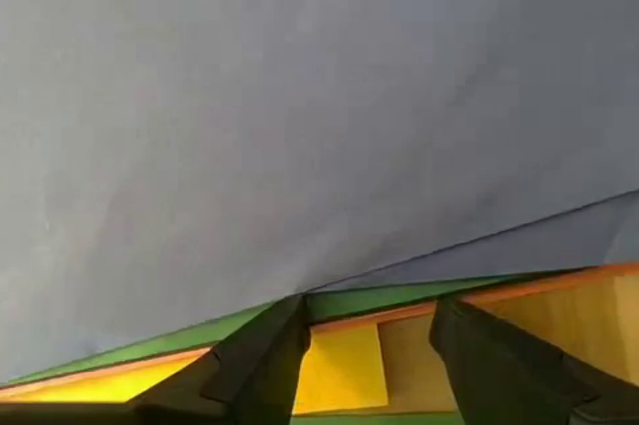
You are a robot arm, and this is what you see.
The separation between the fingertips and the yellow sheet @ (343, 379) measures 0.7 in.
